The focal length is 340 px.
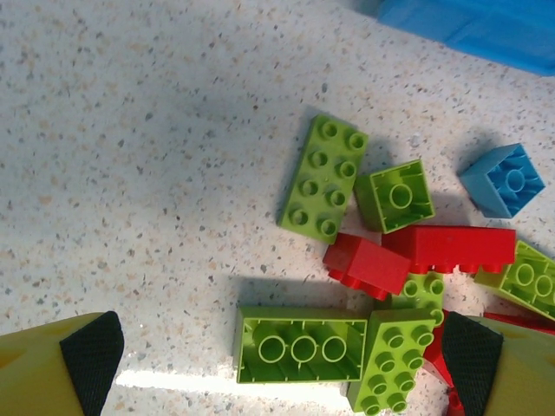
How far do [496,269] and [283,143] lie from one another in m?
0.14

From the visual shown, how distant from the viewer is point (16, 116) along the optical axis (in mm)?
152

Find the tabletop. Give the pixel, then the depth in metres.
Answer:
(129, 173), 0.164 metres

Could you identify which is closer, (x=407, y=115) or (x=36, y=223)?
(x=36, y=223)

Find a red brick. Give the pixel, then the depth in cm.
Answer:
(450, 247), 17.1 cm

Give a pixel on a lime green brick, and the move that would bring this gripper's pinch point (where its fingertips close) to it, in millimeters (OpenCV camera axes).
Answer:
(323, 178), offset (23, -50, 85)

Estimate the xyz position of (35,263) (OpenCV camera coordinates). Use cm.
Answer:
(-11.2, 2.6, 15.5)

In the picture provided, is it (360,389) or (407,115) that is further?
(407,115)

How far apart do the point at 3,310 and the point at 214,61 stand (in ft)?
0.51

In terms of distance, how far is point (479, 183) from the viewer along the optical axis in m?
0.19

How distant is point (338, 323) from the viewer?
7.01 inches

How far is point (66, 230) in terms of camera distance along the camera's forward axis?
0.16 metres

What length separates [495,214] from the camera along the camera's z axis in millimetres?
199

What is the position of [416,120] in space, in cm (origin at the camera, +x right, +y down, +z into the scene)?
(8.4, -5.3, 20.2)

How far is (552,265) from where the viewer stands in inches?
7.95

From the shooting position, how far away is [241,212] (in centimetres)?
17.7

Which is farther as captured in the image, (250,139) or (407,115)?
(407,115)

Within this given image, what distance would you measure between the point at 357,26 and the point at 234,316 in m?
0.18

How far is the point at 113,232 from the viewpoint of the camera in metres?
0.16

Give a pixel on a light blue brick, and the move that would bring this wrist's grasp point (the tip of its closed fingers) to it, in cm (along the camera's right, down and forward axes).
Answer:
(505,180), offset (12.9, -5.0, 9.8)

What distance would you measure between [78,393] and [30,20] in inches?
6.51
